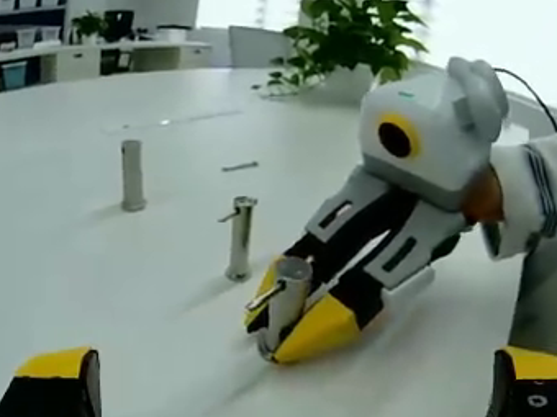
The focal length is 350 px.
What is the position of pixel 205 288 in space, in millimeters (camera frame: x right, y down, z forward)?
(-52, 57, 239)

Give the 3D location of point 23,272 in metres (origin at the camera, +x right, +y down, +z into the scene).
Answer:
(-0.195, 0.049, 0.211)

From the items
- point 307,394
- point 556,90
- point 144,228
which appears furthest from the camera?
point 556,90

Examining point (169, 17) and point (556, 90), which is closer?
point (556, 90)

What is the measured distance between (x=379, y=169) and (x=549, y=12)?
8.576ft

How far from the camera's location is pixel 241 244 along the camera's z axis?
23.7 centimetres

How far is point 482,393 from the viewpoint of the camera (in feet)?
0.57

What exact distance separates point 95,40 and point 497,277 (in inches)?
140.82

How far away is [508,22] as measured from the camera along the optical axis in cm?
179.0

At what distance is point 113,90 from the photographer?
2.548 ft

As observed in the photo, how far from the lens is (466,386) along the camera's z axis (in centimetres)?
18.0

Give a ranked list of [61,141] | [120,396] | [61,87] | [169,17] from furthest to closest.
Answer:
1. [169,17]
2. [61,87]
3. [61,141]
4. [120,396]

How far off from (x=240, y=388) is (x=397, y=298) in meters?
0.14

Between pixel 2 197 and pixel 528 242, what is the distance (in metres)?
0.49

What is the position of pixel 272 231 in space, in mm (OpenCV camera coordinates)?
(-5, 21, 317)

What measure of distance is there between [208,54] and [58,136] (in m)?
3.14

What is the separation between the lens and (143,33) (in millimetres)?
3357

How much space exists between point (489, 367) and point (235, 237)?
0.667ft

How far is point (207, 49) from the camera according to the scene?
10.386 ft

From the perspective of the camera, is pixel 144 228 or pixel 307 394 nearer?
pixel 307 394

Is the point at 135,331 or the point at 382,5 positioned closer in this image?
the point at 135,331

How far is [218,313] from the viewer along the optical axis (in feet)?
0.72

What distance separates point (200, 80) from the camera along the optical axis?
99.8cm
